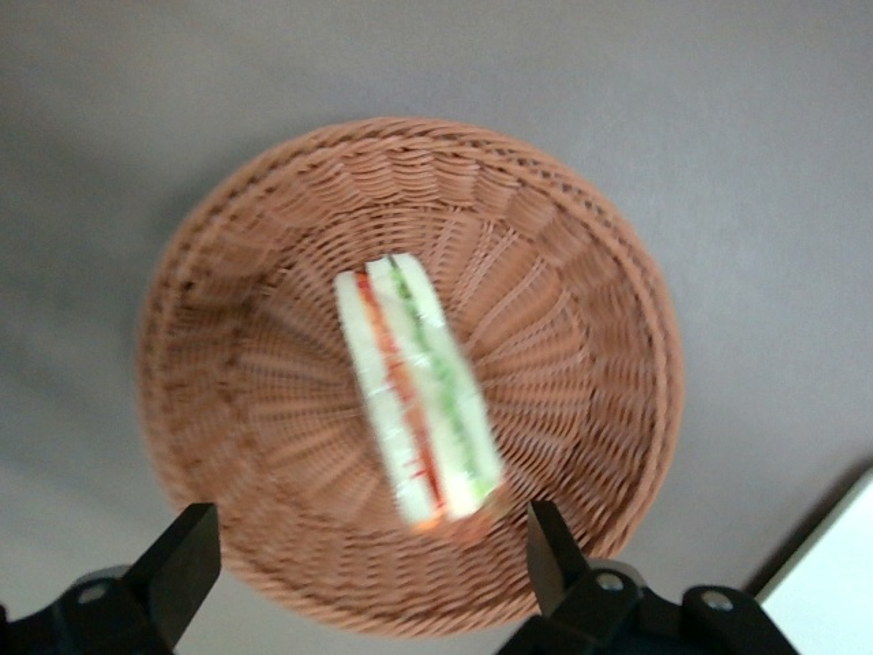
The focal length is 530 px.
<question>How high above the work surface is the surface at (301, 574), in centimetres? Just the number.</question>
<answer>4.6</answer>
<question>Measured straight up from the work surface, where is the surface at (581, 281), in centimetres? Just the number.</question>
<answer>2.2</answer>
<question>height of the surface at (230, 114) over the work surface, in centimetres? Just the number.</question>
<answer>0.0</answer>
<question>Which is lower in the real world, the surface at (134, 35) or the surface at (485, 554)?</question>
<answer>surface at (134, 35)</answer>
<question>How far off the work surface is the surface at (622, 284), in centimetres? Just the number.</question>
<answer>4.5</answer>
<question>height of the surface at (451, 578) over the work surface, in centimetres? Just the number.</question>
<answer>3.6</answer>
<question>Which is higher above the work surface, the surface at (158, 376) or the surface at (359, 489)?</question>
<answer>surface at (158, 376)</answer>
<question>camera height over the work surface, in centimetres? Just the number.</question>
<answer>31.5</answer>
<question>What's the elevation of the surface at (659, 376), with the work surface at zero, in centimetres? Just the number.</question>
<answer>5.4</answer>
